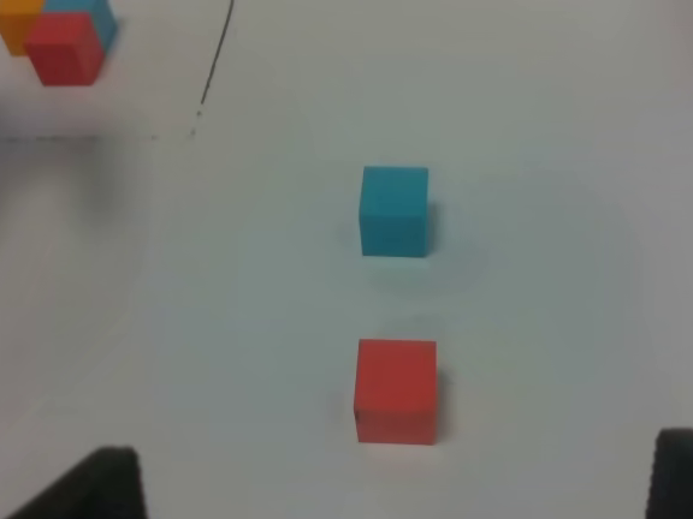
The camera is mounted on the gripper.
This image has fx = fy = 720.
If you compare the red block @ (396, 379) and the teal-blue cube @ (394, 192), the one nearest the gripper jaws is the red block.
